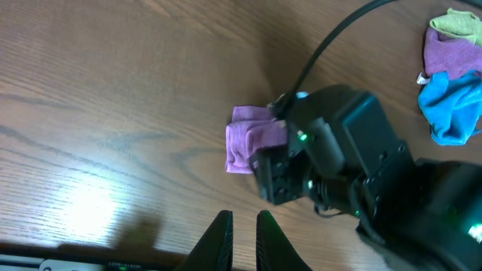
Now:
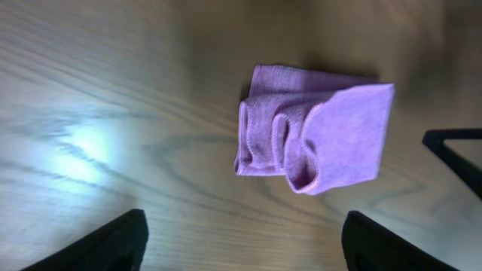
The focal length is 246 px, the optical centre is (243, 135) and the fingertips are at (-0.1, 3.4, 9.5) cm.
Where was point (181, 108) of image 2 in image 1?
[192, 131]
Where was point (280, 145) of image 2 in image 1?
[251, 150]
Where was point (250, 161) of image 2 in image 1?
[233, 162]
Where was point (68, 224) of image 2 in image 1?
[122, 205]
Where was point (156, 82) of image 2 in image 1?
[178, 117]
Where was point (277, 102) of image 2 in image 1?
[247, 125]
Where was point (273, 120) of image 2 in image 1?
[245, 135]
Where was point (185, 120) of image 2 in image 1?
[194, 138]
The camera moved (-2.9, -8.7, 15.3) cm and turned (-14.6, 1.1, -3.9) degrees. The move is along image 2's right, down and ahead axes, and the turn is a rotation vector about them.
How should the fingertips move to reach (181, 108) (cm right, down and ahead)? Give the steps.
In image 1: (192, 131)
Lens distortion: small
With the camera's turn undone = (192, 131) rotated by (14.6, -1.1, 3.9) degrees = (188, 63)
Parallax in y = 63 - 108 = -45 px
Pixels from centre = 63 - 135 = -72 px
Depth = (focal length × move down - pixels from centre × move ahead) / parallax = (246 × (-8.7) - (-72) × 15.3) / (-45) = (-2140.2 - (-1101.6)) / (-45) = -1038.6 / (-45) = 23.1 cm
Right of the camera = (x - centre x) × depth / focal length = (181 - 243) × 23.1 / 246 = -5.8 cm
Down from the camera = (y - centre y) × depth / focal length = (108 - 135) × 23.1 / 246 = -2.5 cm
From the fingertips = (right, down, depth) - fingertips = (-5.8, -2.5, 23.1) - (-0.1, 3.4, 9.5) = (-5.7, -5.9, 13.6) cm
If I closed now, would that point be between the fingertips? no
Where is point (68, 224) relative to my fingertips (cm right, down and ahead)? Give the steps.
In image 1: (122, 205)
Lens distortion: small
With the camera's turn undone = (122, 205) rotated by (14.6, -1.1, 3.9) degrees = (118, 133)
Parallax in y = 133 - 224 = -91 px
Pixels from centre = 133 - 135 = -2 px
Depth = (focal length × move down - pixels from centre × move ahead) / parallax = (246 × (-8.7) - (-2) × 15.3) / (-91) = (-2140.2 - (-30.6)) / (-91) = -2109.6 / (-91) = 23.2 cm
Right of the camera ≈ -16.8 cm
Down from the camera ≈ 8.5 cm
From the fingertips = (right, down, depth) - fingertips = (-16.8, 8.5, 23.2) - (-0.1, 3.4, 9.5) = (-16.7, 5.1, 13.7) cm
If I closed now, would that point be between the fingertips? no
